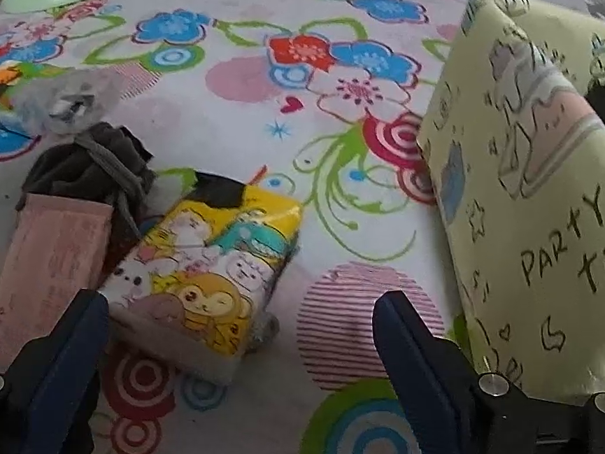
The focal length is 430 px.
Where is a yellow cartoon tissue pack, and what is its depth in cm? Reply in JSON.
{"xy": [212, 272], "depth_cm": 13.8}
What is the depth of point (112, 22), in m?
0.389
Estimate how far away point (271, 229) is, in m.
0.155
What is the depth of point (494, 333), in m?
0.115
